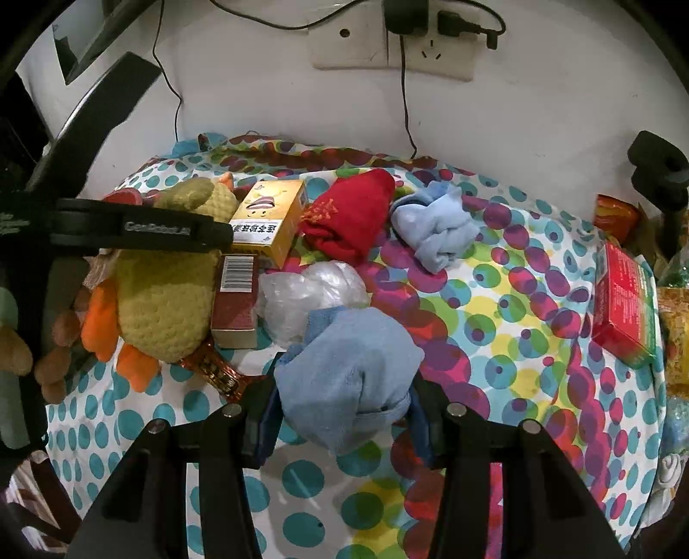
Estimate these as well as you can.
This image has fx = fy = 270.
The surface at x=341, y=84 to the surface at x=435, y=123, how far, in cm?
Roughly 11.3 cm.

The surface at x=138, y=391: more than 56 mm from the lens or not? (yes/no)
Yes.

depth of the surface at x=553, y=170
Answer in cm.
Roughly 20.3 cm.

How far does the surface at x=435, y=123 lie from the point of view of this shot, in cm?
Roughly 23.2 cm.

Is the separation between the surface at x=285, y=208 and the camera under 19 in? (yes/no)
Yes.

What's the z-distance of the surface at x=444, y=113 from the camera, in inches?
Roughly 8.6 in.

